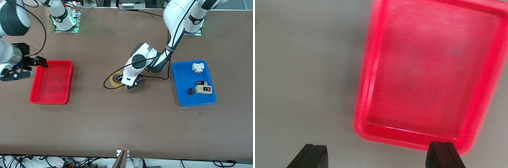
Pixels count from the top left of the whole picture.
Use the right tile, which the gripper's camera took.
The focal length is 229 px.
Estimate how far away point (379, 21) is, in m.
0.43
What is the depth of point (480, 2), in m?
0.41
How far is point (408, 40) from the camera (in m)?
0.45
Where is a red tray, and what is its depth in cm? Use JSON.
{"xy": [436, 66], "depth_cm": 46.8}
